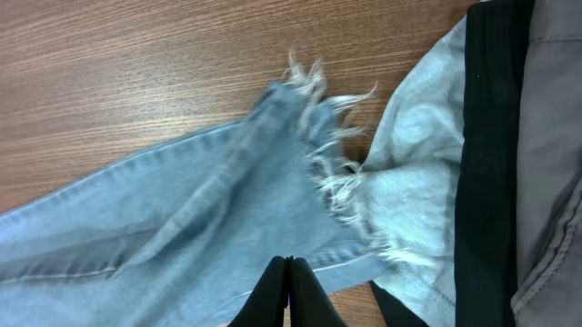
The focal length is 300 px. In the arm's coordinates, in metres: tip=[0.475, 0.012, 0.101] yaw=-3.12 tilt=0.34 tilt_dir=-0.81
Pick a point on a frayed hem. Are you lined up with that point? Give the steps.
Frayed hem: pixel (332, 173)
Going straight down, the gripper lands at: (325, 189)
Offset right in the image ≈ 0.004 m
Offset up in the image ≈ 0.011 m
Image right, in the arm's axes = (cos(yaw), sin(yaw)) = (cos(-3.12), sin(-3.12)) = (-1.000, -0.022)
Image up, in the arm's axes = (-sin(yaw), cos(yaw)) = (0.022, -1.000)
Move = offset right × image right + offset up × image up = 0.004 × (-1.000, -0.022) + 0.011 × (0.022, -1.000) = (-0.004, -0.011) m
New position = tip + move = (0.475, 0.012) + (-0.004, -0.011) = (0.471, 0.001) m
Distance to move = √((-0.004)² + (-0.011)²) = 0.012 m
Lined up (within 0.02 m)? 0.012 < 0.02, so yes
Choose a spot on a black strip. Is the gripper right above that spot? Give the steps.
Black strip: pixel (487, 136)
Going straight down, the gripper lands at: (325, 189)
Offset right in the image ≈ 0.084 m
Offset up in the image ≈ 0.038 m
Image right, in the arm's axes = (cos(yaw), sin(yaw)) = (cos(-3.12), sin(-3.12)) = (-1.000, -0.022)
Image up, in the arm's axes = (-sin(yaw), cos(yaw)) = (0.022, -1.000)
Move = offset right × image right + offset up × image up = 0.084 × (-1.000, -0.022) + 0.038 × (0.022, -1.000) = (-0.083, -0.040) m
New position = tip + move = (0.475, 0.012) + (-0.083, -0.040) = (0.392, -0.028) m
Distance to move = √((-0.083)² + (-0.040)²) = 0.092 m
Lined up (within 0.02 m)? 0.092 ≥ 0.02, so no
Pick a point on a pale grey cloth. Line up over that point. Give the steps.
Pale grey cloth: pixel (418, 136)
Going straight down, the gripper lands at: (325, 189)
Offset right in the image ≈ 0.053 m
Offset up in the image ≈ 0.036 m
Image right, in the arm's axes = (cos(yaw), sin(yaw)) = (cos(-3.12), sin(-3.12)) = (-1.000, -0.022)
Image up, in the arm's axes = (-sin(yaw), cos(yaw)) = (0.022, -1.000)
Move = offset right × image right + offset up × image up = 0.053 × (-1.000, -0.022) + 0.036 × (0.022, -1.000) = (-0.052, -0.037) m
New position = tip + move = (0.475, 0.012) + (-0.052, -0.037) = (0.423, -0.025) m
Distance to move = √((-0.052)² + (-0.037)²) = 0.064 m
Lined up before the move (within 0.02 m)? 0.064 ≥ 0.02, so no
